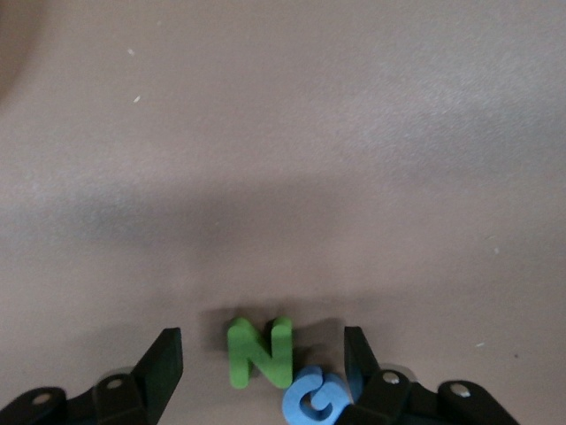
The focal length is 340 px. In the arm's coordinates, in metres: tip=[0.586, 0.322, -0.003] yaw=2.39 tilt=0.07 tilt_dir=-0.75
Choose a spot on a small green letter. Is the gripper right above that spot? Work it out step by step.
Small green letter: at (248, 350)
Where the gripper would land: (262, 338)
Error right in the image ≈ -0.005 m
Error up in the image ≈ -0.002 m
Image right, in the arm's axes = (cos(yaw), sin(yaw)) = (cos(2.39), sin(2.39)) = (-0.731, 0.683)
Image up, in the arm's axes = (-sin(yaw), cos(yaw)) = (-0.683, -0.731)
Move = error right × image right + error up × image up = -0.005 × (-0.731, 0.683) + (-0.002) × (-0.683, -0.731) = (0.005, -0.002) m
Goal = tip + move = (0.586, 0.322) + (0.005, -0.002) = (0.591, 0.320) m
Length of the move = √(0.005² + (-0.002)²) = 0.005 m
Lined up (within 0.02 m)? 0.005 < 0.02, so yes
